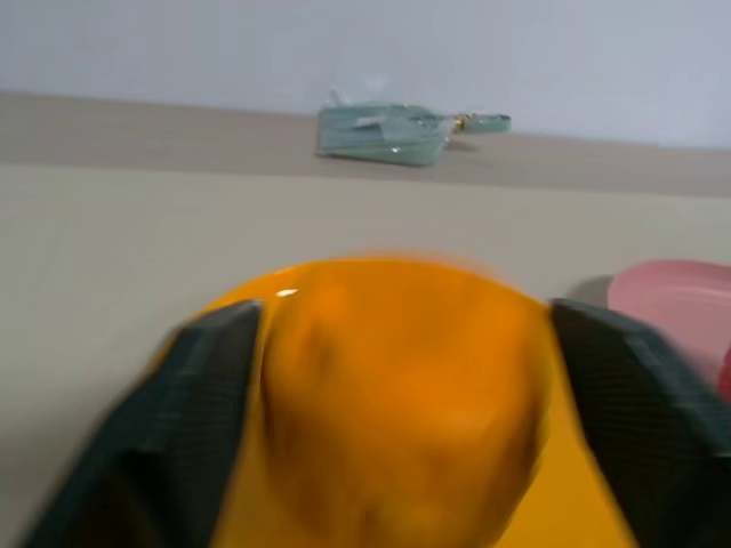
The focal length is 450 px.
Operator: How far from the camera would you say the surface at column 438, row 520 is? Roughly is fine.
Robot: Depth: 0.07 m.
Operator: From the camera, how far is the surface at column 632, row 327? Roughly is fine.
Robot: Its depth is about 0.07 m.
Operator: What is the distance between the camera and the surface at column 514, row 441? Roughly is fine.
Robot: It's about 0.08 m away.
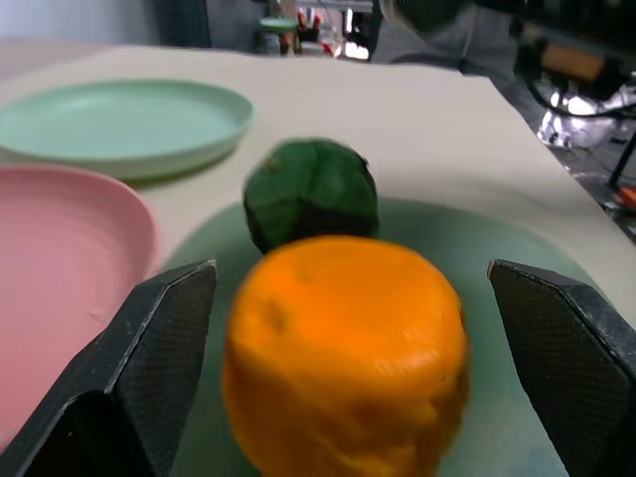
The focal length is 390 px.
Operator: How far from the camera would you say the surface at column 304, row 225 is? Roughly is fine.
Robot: Depth: 0.13 m.
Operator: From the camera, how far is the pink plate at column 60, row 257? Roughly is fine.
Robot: Its depth is about 0.18 m.
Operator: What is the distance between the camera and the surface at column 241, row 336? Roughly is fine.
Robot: It's about 0.08 m away.
